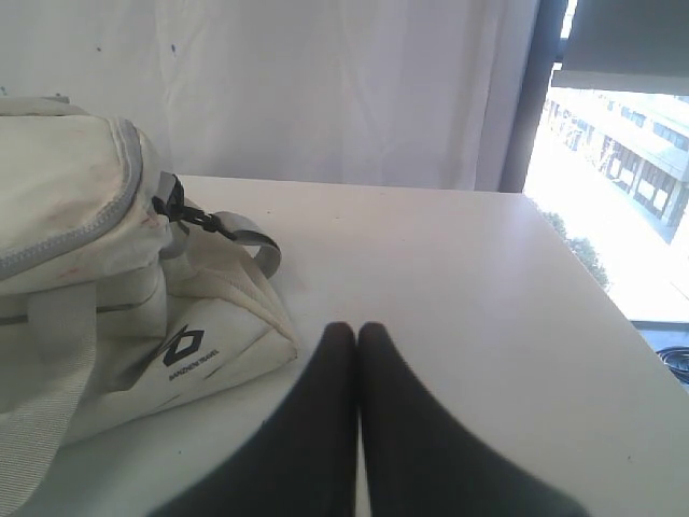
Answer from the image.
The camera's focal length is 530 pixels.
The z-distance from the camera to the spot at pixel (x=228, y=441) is 34 centimetres.
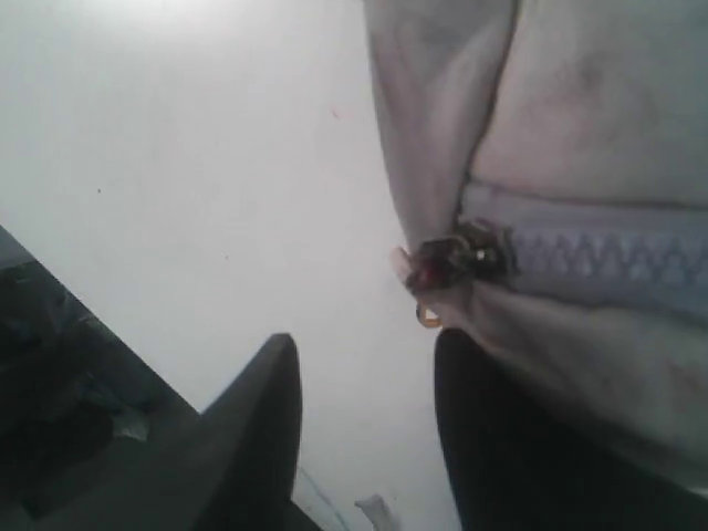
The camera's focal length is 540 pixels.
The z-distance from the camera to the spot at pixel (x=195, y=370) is 39 centimetres.
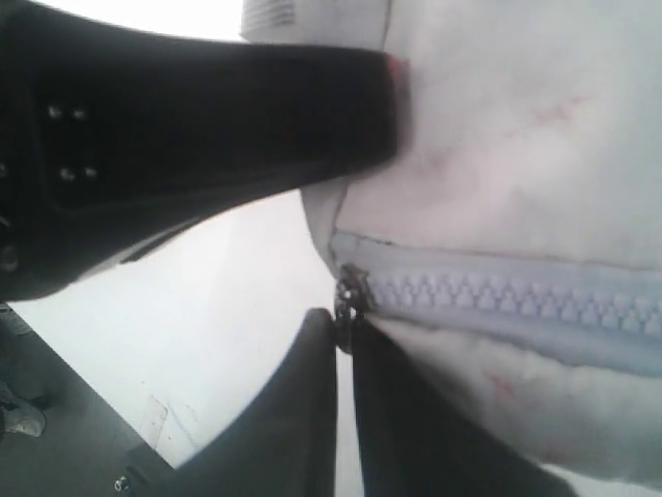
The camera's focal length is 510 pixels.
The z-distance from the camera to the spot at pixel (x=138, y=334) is 36 centimetres.
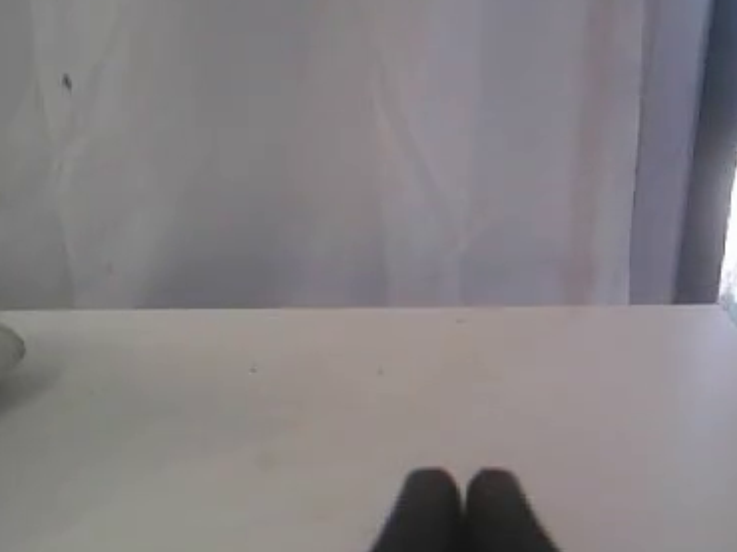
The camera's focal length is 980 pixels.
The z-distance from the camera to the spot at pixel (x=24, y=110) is 77 centimetres.
